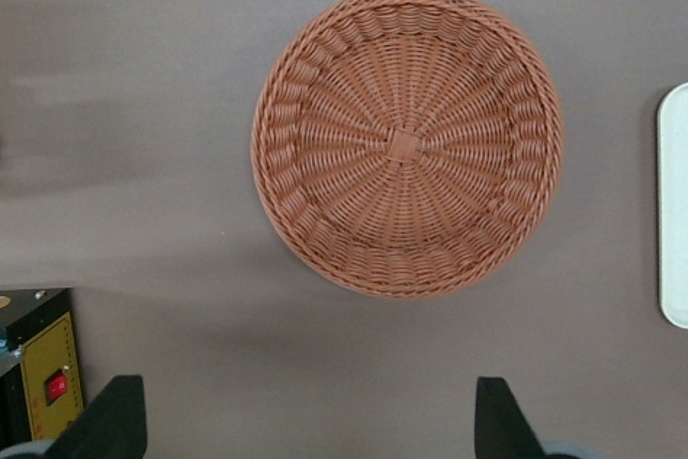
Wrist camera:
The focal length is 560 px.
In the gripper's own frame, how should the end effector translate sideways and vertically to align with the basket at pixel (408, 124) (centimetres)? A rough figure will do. right: 7 cm / up: 7 cm
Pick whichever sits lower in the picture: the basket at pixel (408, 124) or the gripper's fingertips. the gripper's fingertips
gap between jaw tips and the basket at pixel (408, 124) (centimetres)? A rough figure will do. 43 cm
